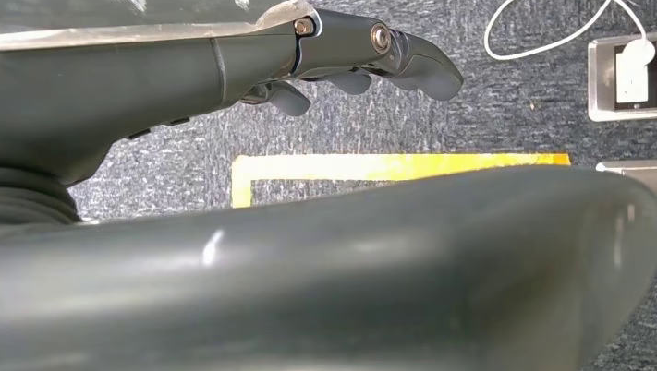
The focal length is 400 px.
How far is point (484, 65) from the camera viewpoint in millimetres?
529

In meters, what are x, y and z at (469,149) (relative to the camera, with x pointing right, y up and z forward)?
(0.196, 0.051, 0.541)

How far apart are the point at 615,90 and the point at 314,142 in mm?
413

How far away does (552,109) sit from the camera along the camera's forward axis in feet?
1.644

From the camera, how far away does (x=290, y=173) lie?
0.642m

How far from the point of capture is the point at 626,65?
463 millimetres

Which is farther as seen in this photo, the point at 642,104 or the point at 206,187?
the point at 206,187

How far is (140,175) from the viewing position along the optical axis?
2.476ft

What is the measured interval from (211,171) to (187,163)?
0.052 m

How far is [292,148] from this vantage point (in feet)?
2.097

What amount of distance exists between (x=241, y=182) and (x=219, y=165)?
0.052 metres

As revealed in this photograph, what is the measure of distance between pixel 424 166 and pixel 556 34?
0.793ft

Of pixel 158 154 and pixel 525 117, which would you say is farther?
pixel 158 154

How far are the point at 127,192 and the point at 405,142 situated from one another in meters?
0.528

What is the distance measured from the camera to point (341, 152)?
61.0cm

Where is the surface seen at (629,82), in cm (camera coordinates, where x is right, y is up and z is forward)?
(37.2, 12.7, 46.4)

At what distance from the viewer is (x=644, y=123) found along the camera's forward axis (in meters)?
0.463

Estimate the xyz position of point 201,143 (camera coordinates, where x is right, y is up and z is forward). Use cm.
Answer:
(-21.7, 7.3, 70.2)

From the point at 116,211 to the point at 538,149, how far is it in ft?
2.415

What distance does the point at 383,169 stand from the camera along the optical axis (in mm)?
584

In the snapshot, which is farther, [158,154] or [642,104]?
[158,154]
